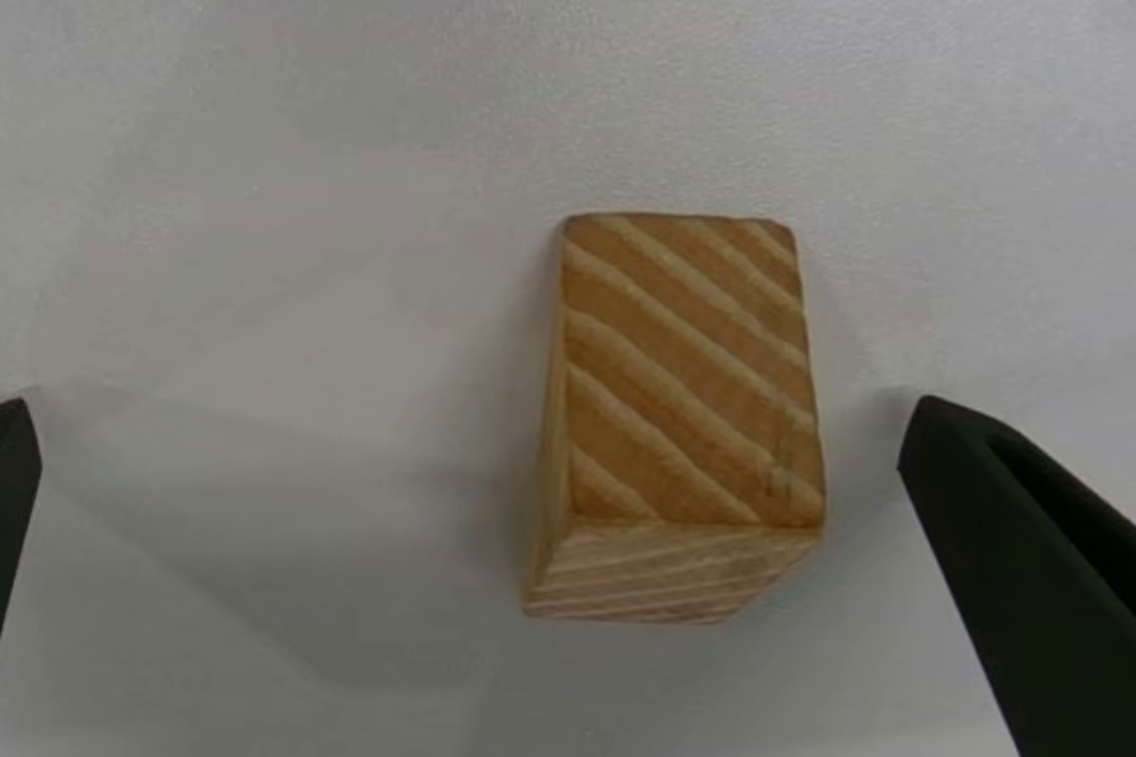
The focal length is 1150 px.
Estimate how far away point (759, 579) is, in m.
0.12
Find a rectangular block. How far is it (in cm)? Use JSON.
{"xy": [682, 485], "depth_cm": 10.8}
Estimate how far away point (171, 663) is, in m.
0.14
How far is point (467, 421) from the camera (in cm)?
13.0
